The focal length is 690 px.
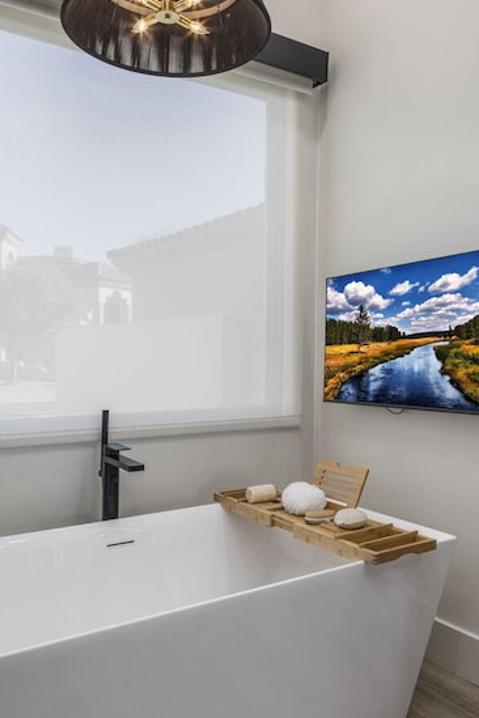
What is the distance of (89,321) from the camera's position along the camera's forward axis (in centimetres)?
259

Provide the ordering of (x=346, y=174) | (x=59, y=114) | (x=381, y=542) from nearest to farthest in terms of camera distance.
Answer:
(x=381, y=542) → (x=59, y=114) → (x=346, y=174)

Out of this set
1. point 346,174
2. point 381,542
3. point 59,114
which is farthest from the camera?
point 346,174

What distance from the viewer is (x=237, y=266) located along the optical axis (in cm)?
296

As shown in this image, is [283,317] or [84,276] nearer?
[84,276]

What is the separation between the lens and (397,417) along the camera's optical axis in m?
2.79

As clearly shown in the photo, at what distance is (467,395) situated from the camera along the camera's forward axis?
230 centimetres

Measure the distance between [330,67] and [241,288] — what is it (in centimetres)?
112

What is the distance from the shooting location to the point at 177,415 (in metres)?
2.82

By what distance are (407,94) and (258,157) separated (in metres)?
0.70

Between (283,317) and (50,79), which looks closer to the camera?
(50,79)

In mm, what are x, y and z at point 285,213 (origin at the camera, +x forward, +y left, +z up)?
(3076, -212, 665)

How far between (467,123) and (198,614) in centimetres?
184

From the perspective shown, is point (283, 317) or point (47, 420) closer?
point (47, 420)

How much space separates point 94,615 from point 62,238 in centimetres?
128

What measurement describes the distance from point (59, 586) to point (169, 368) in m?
0.89

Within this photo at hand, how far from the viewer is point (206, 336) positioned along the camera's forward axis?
2.90 meters

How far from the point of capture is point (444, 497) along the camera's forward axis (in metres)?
2.60

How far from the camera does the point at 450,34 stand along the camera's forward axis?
2.42 metres

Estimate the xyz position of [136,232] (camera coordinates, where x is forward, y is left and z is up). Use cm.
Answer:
(267, 41, 50)

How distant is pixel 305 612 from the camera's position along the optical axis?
188 cm

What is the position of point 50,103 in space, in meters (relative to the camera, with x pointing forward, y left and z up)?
(2.43, 0.70, 0.94)

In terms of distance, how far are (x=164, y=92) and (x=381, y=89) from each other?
909 mm
